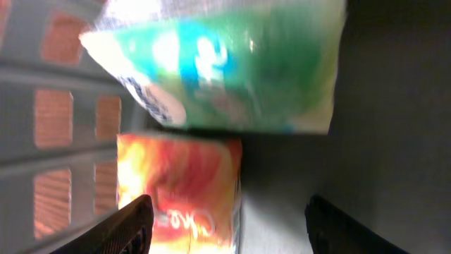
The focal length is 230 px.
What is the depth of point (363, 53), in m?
0.084
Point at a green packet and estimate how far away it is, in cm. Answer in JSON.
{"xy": [230, 70], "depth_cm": 6.1}
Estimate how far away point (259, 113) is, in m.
0.074
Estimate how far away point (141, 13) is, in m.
0.065
